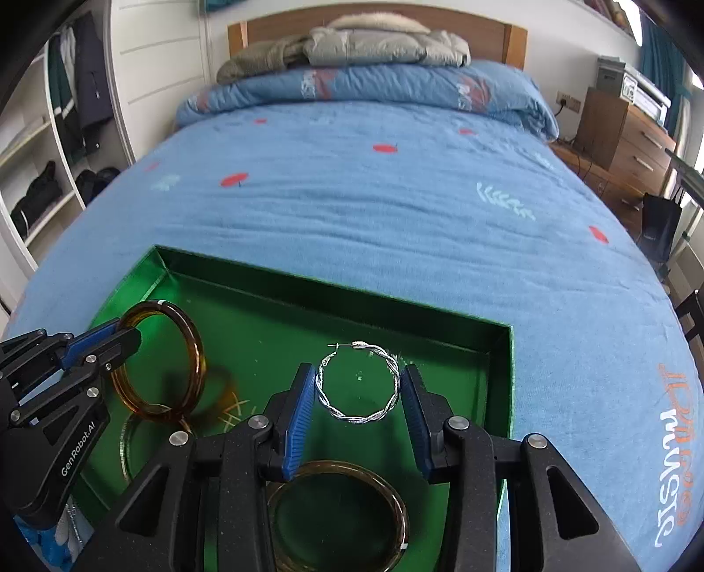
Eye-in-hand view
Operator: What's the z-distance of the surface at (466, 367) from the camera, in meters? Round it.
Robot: about 0.16 meters
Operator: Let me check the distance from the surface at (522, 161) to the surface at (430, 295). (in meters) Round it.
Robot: about 0.49 meters
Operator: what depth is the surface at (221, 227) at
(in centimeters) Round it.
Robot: about 26 centimeters
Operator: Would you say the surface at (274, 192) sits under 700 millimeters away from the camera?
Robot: yes
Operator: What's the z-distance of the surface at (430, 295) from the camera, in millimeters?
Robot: about 206 millimeters
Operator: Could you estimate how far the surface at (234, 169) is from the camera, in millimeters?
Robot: about 367 millimeters
